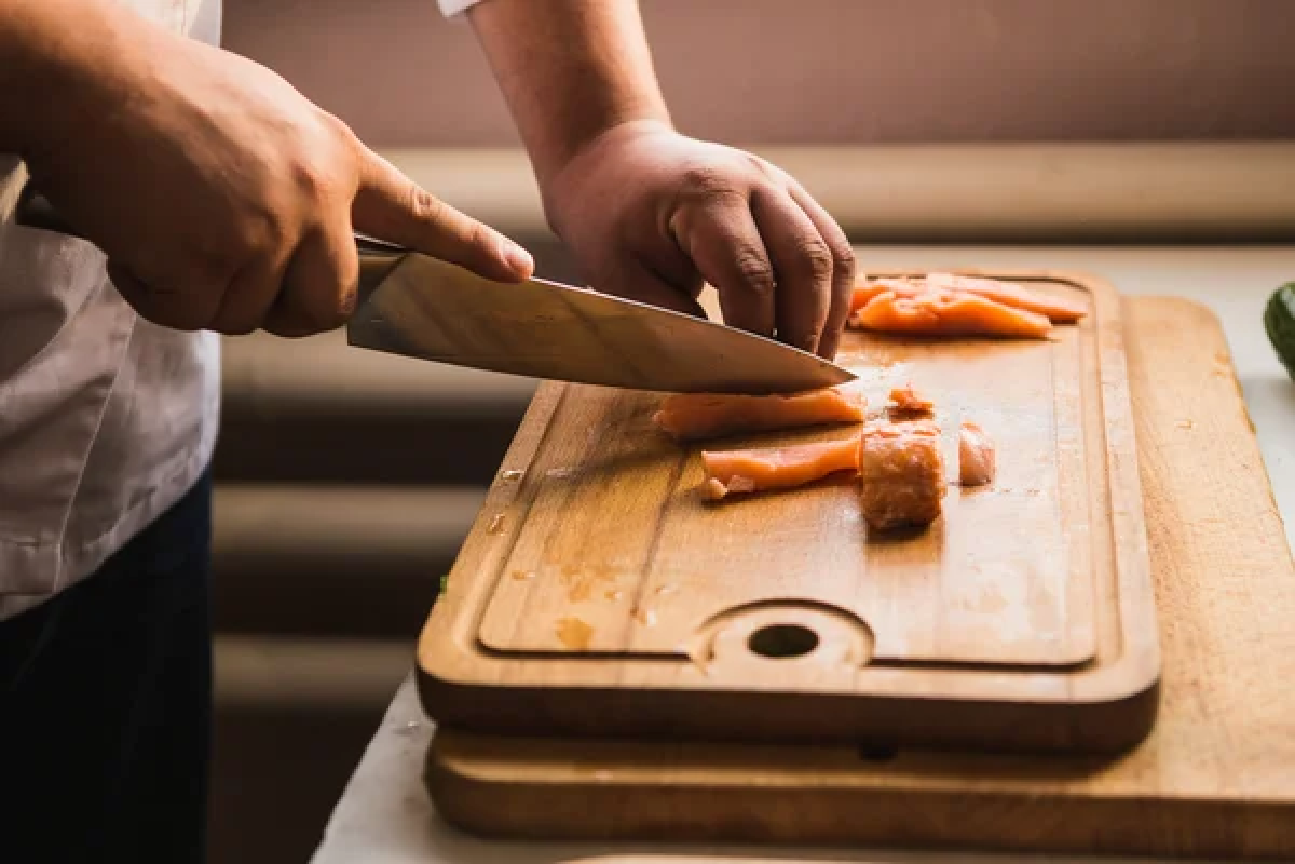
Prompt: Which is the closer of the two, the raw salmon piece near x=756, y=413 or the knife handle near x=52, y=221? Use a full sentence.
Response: Between the raw salmon piece near x=756, y=413 and the knife handle near x=52, y=221, the one closer to the camera is the knife handle.

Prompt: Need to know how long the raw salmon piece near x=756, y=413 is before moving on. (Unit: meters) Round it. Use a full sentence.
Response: The longest visible dimension of the raw salmon piece near x=756, y=413 is 0.08m.

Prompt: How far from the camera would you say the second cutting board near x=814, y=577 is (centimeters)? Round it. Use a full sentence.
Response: In camera coordinates, the second cutting board near x=814, y=577 has a depth of 86cm.

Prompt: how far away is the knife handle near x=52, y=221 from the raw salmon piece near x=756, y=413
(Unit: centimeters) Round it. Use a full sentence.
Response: The Euclidean distance from the raw salmon piece near x=756, y=413 to the knife handle near x=52, y=221 measures 29cm.

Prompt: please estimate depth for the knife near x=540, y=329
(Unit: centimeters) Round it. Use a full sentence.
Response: Measured from the camera, the knife near x=540, y=329 is 94cm away.

